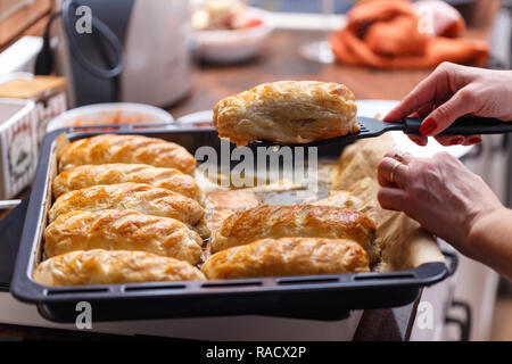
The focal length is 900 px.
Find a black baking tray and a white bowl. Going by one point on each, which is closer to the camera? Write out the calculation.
Black baking tray: at (205, 292), depth ~ 71.8 cm
White bowl: at (110, 115), depth ~ 115.6 cm
Compare the depths: 71.8 < 115.6
Closer to the camera: black baking tray
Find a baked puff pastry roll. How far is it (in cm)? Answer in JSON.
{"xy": [113, 267], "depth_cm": 76.3}
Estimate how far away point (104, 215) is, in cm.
83.0
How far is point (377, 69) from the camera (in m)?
1.570
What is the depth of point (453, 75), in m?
0.928
